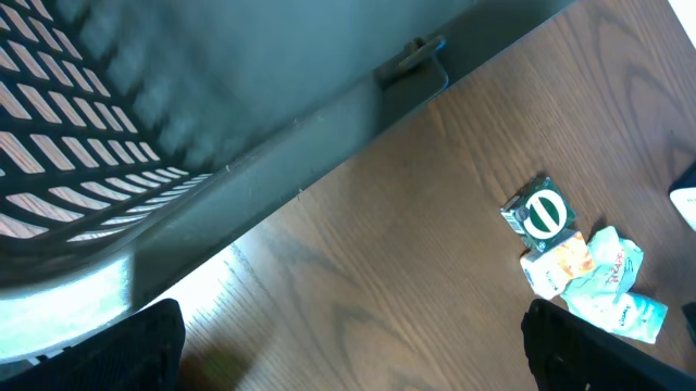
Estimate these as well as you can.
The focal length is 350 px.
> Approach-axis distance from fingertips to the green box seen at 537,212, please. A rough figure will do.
11 inches
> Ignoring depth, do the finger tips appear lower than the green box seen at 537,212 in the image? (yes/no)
yes
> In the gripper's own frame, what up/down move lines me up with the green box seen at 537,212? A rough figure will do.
down by 5 inches
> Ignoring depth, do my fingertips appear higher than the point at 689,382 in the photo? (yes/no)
yes
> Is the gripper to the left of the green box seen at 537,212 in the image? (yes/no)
yes
